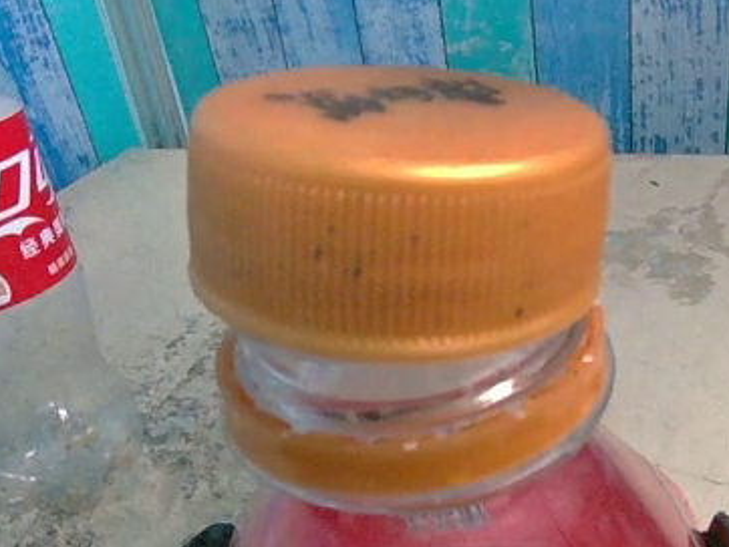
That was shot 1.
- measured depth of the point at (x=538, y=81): 68 centimeters
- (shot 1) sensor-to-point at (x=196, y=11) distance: 79 centimeters
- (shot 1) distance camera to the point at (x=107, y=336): 49 centimeters
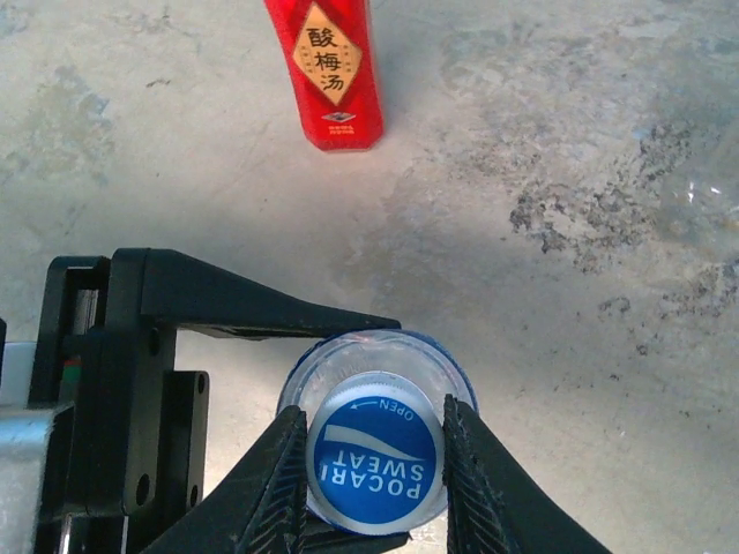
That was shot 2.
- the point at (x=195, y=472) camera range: 16 centimeters
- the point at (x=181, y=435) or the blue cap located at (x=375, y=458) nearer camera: the blue cap located at (x=375, y=458)
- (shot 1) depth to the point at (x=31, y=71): 72 centimeters
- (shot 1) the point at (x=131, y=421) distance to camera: 40 centimeters
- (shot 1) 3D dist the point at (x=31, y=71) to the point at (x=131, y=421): 44 centimeters
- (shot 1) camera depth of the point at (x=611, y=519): 7 centimeters
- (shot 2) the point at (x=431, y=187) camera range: 34 centimeters
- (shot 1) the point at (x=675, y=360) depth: 38 centimeters
